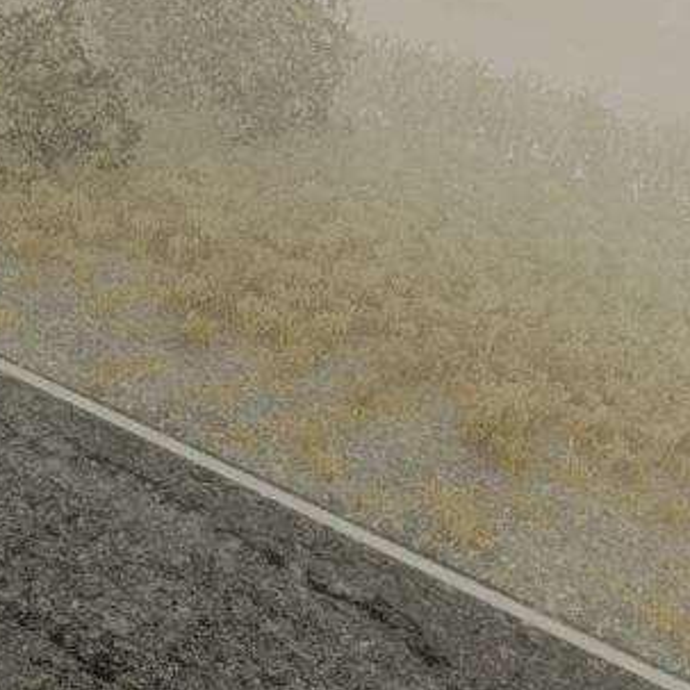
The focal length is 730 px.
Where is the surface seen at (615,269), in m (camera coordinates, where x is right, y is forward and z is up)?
(4.88, 13.25, 1.28)

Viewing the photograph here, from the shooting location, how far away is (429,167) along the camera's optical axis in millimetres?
17318

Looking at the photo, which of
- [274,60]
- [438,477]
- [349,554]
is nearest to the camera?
[349,554]

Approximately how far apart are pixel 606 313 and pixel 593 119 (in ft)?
28.8

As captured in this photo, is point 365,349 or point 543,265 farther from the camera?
point 543,265

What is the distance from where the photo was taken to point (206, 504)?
6396 mm

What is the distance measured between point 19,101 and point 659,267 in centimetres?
1063

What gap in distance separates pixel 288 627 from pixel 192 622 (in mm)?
698

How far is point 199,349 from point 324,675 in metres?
5.05

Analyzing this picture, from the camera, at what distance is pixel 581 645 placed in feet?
17.8

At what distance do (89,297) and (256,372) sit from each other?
260 cm

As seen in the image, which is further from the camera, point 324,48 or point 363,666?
point 324,48

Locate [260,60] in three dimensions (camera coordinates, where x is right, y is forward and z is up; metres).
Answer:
(-1.48, 14.99, 5.05)

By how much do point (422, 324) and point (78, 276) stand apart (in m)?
4.62

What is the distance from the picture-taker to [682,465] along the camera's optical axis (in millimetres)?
7972

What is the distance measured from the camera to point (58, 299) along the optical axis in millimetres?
9747

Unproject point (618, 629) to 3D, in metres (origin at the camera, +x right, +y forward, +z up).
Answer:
(2.36, 5.77, -2.43)

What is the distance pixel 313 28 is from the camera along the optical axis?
1474 cm

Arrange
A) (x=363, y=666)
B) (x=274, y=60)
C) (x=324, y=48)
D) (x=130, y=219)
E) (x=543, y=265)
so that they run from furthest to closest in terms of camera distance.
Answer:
(x=324, y=48) > (x=274, y=60) > (x=543, y=265) > (x=130, y=219) > (x=363, y=666)

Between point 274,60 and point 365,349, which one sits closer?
point 365,349
